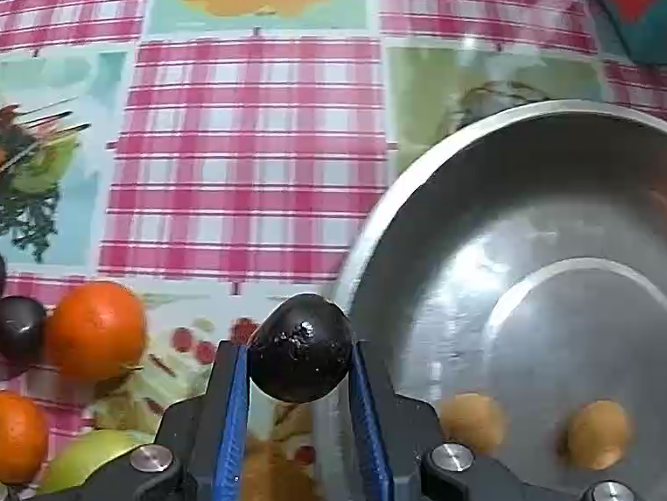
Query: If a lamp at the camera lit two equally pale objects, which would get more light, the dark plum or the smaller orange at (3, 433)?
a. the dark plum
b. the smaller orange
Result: a
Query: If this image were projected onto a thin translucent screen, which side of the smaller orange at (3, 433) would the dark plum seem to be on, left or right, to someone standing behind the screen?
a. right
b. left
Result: b
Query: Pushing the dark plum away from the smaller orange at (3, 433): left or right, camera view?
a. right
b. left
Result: a
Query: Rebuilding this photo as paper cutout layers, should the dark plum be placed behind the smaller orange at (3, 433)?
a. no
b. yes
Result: a
